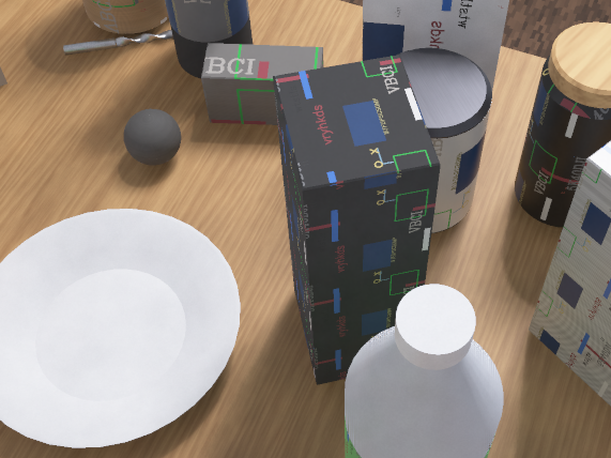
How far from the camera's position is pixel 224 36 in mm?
680

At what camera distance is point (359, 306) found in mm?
495

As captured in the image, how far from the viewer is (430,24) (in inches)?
22.92

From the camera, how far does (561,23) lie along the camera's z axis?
2007 mm

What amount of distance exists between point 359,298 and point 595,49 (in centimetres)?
20.5

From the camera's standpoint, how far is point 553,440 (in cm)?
53.9

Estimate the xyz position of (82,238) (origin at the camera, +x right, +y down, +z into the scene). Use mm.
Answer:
(-147, 6, 616)

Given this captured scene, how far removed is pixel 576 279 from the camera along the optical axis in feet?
1.646

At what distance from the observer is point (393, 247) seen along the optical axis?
0.453 metres

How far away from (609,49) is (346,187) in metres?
0.221

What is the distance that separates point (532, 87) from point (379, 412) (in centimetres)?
40.1

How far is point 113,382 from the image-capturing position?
22.40 inches

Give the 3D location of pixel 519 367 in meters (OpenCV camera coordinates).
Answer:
(0.134, 0.087, 0.566)

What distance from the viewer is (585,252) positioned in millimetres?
479

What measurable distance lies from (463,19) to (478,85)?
0.050 meters

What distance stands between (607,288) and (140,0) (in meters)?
0.423

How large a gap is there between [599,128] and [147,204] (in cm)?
31.0

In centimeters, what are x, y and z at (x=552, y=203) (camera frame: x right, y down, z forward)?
(16.4, -1.7, 59.9)
